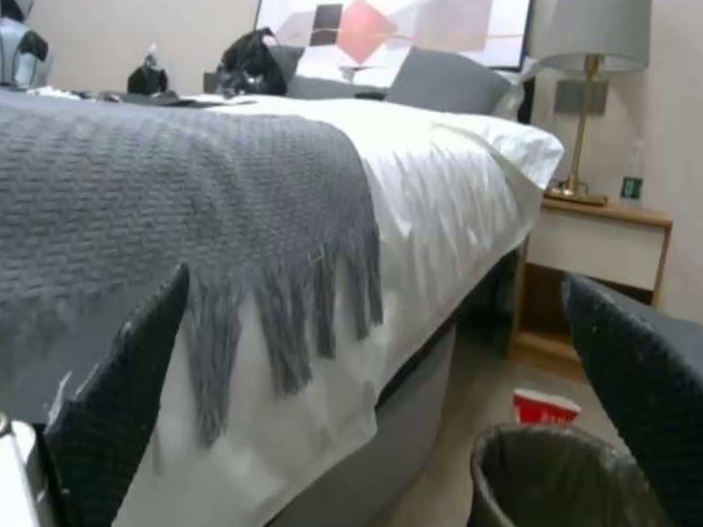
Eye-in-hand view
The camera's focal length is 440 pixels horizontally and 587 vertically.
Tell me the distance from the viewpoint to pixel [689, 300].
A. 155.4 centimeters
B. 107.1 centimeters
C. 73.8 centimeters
A.

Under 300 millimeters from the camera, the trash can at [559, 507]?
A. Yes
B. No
B.

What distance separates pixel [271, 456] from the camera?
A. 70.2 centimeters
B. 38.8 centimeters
B.

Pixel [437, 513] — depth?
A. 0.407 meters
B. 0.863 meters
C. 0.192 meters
B.

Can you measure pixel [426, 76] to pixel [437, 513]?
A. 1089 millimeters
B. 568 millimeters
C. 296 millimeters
A.

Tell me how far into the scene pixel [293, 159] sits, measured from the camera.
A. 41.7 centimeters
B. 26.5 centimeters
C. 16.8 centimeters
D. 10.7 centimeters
A.

